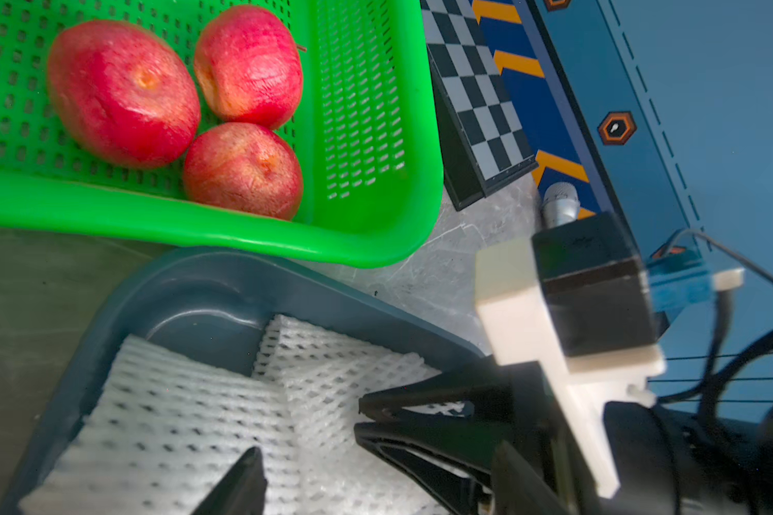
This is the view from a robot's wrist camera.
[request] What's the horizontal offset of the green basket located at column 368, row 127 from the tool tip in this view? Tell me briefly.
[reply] Just about 9 mm left.
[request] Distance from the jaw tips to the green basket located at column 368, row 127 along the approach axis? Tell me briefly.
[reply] Close to 191 mm.
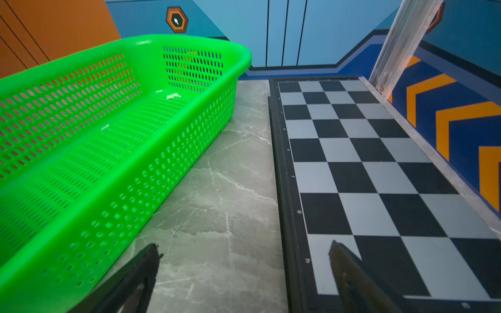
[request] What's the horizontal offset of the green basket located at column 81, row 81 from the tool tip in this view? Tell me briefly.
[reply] Just about 266 mm left.
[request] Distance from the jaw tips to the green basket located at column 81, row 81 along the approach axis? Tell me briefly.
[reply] Close to 235 mm.
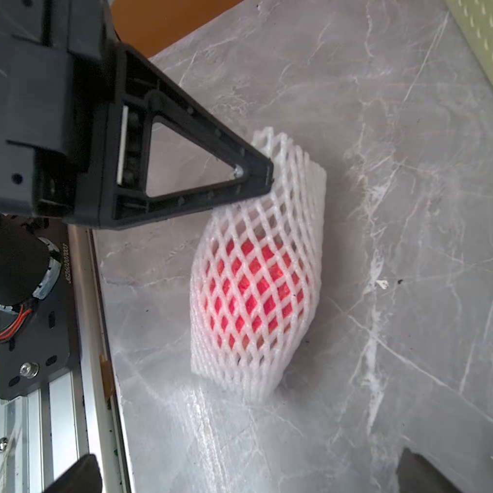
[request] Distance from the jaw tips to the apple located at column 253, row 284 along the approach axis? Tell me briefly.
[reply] Close to 86 mm.
